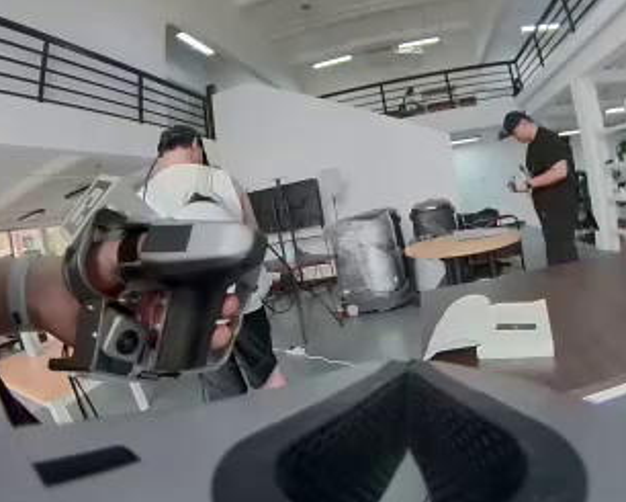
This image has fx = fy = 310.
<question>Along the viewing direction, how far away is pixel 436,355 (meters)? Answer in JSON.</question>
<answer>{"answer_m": 0.74}</answer>
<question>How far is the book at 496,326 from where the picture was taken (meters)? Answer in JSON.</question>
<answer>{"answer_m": 0.71}</answer>
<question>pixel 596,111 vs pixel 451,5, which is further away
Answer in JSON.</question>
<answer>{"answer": "pixel 451,5"}</answer>
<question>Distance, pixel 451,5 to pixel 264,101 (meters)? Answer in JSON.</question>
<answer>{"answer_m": 5.43}</answer>
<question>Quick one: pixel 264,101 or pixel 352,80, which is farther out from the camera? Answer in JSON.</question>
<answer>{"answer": "pixel 352,80"}</answer>
